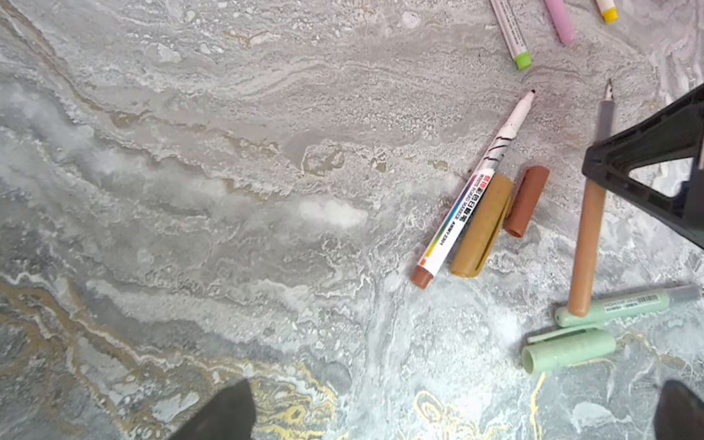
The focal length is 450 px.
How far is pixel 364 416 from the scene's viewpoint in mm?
232

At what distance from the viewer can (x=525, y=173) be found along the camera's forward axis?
0.255m

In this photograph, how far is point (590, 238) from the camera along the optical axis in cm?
21.8

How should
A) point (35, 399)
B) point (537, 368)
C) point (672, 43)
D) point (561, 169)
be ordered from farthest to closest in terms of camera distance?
1. point (672, 43)
2. point (561, 169)
3. point (537, 368)
4. point (35, 399)

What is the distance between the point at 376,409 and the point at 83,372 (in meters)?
0.119

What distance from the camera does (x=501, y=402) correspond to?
24.4 cm

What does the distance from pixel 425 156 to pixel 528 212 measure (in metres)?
0.066

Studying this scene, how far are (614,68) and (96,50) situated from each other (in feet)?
0.987

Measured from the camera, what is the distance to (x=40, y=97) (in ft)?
0.721

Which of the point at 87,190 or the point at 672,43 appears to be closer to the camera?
the point at 87,190

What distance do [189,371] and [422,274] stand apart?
106 mm

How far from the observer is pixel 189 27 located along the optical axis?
23.2 cm

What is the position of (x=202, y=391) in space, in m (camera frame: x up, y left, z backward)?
(-0.065, 0.059, -0.222)

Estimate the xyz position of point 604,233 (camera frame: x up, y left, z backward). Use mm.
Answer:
(-9, -160, -264)

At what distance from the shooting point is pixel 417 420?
0.773 ft

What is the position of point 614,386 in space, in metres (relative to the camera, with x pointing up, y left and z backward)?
(-0.093, -0.156, -0.257)

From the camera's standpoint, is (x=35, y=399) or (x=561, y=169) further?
(x=561, y=169)

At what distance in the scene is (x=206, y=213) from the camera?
0.745 feet

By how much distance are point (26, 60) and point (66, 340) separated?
110 mm

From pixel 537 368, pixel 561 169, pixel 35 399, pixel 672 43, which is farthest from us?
pixel 672 43

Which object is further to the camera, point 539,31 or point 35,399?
point 539,31

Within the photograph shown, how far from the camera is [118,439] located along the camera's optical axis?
0.709 feet

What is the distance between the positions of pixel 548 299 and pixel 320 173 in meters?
0.145
